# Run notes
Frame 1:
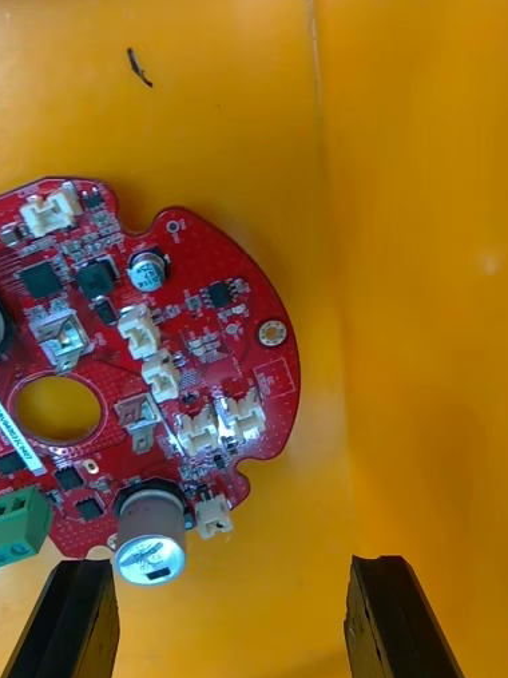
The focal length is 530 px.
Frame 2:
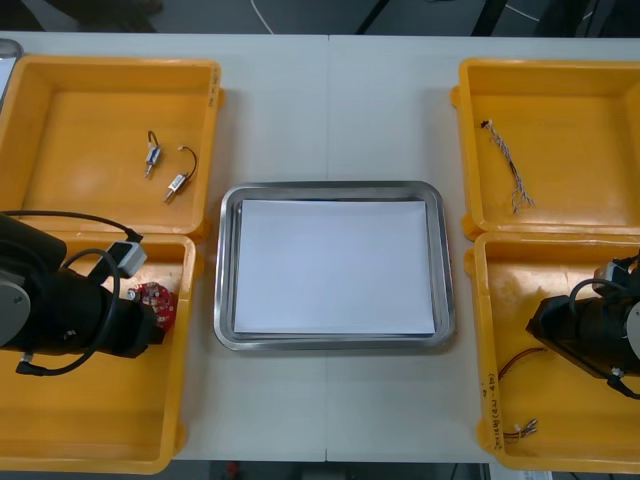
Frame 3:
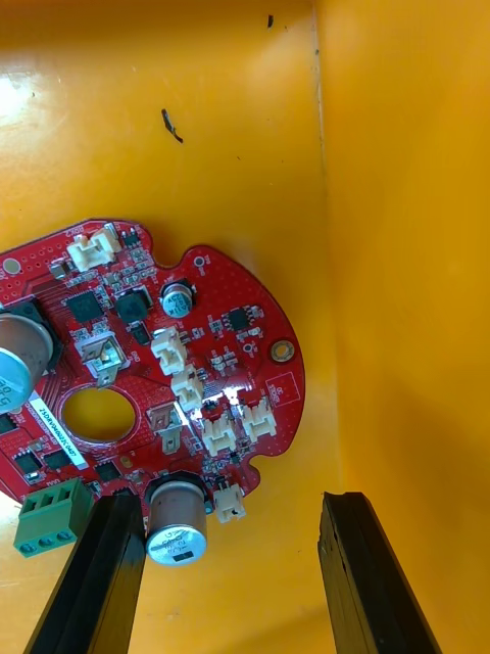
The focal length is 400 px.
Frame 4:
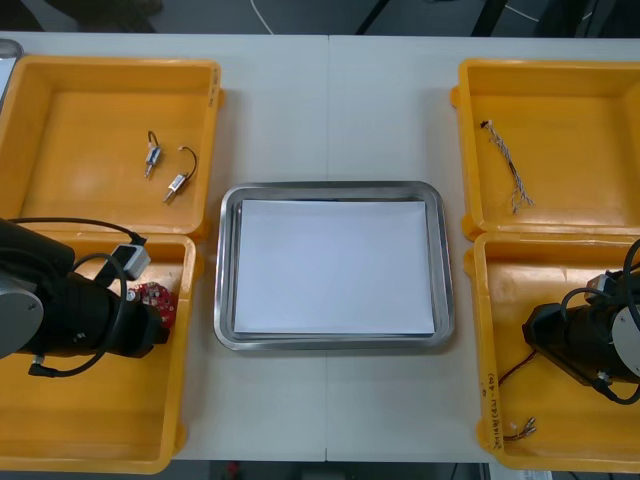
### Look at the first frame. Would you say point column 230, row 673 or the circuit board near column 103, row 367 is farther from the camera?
point column 230, row 673

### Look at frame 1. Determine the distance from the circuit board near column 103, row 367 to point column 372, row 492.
about 84 millimetres

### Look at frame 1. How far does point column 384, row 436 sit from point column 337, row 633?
about 100 millimetres

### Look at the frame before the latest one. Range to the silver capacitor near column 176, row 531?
about 101 millimetres

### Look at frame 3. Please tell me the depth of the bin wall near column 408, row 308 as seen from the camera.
about 86 millimetres

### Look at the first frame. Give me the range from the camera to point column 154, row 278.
about 97 millimetres

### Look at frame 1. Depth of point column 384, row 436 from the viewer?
about 130 millimetres

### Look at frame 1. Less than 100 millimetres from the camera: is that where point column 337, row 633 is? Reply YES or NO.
NO

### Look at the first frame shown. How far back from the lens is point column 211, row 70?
about 102 millimetres

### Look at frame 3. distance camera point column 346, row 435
about 134 millimetres

